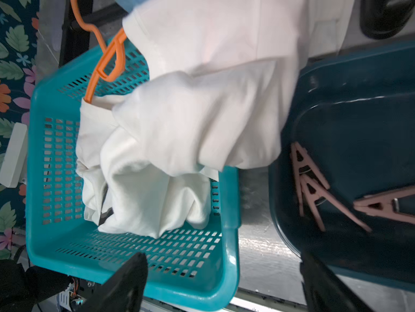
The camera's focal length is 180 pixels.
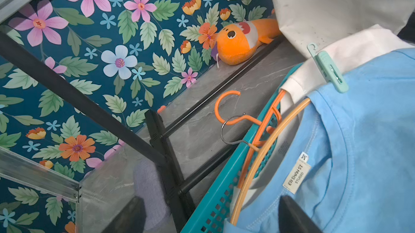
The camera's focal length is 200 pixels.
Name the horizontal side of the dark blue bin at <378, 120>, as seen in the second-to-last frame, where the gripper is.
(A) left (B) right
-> A
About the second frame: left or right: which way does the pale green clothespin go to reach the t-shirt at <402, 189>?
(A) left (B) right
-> B
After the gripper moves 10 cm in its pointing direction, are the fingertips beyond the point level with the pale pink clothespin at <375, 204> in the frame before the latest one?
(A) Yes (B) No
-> A
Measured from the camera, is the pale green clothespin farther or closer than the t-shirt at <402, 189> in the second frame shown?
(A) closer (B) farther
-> B
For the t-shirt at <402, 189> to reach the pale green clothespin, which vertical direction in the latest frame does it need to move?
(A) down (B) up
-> B
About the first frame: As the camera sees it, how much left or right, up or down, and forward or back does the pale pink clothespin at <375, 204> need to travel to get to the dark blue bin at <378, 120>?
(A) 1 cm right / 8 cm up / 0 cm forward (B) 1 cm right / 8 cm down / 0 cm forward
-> A
